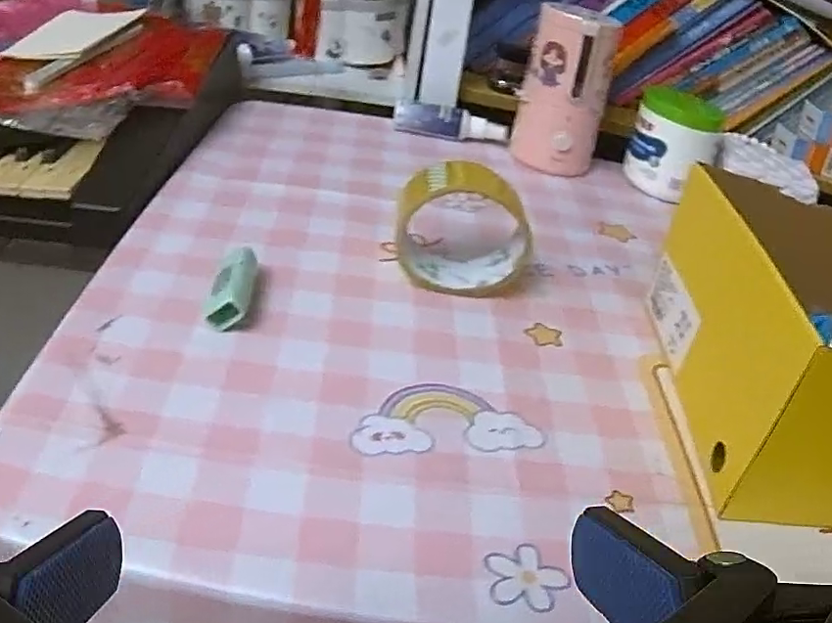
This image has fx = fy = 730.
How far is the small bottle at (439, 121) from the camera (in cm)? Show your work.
Actual size: about 11.9 cm
Opposite edges: (394, 115), (508, 130)
Size in the image = sqrt((508 - 394)^2 + (130 - 115)^2) = 115 px
Distance from the camera = focal length * actual size / size in the image = 730 * 11.9 / 115 = 75.5 cm
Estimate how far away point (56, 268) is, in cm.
101.3
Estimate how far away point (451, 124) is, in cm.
71.9
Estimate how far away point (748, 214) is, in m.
0.46
